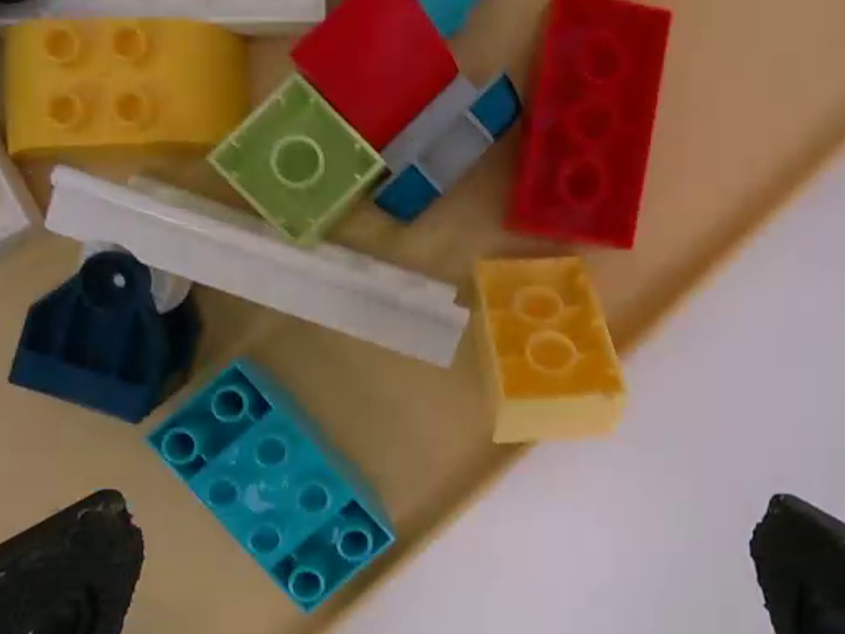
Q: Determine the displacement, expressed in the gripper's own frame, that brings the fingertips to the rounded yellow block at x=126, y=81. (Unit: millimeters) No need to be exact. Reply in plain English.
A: In the end effector's frame, the offset from the fingertips to the rounded yellow block at x=126, y=81 is 80 mm to the left, 50 mm up and 98 mm forward.
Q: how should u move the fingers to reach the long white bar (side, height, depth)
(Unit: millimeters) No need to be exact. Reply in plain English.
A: I can touch the long white bar with my fingertips by moving 42 mm to the left, 17 mm up and 62 mm forward.
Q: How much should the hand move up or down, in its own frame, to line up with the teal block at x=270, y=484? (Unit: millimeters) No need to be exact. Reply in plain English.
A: For the arm to point straight at the teal block at x=270, y=484, its up/down shift in the gripper's frame is 45 mm down.
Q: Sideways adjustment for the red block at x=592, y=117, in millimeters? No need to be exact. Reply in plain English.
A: To be in line with the red block at x=592, y=117, the fingertips should slide 39 mm to the right.
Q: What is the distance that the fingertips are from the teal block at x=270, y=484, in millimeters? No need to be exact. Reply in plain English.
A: The distance separating the teal block at x=270, y=484 from the fingertips is 86 mm.
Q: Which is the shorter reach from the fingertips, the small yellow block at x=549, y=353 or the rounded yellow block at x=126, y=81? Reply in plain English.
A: Of the small yellow block at x=549, y=353 and the rounded yellow block at x=126, y=81, the one with less distance to the fingertips is the small yellow block.
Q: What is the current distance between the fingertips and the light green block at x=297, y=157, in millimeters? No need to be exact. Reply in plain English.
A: The light green block at x=297, y=157 lies roughly 105 mm from the fingertips.
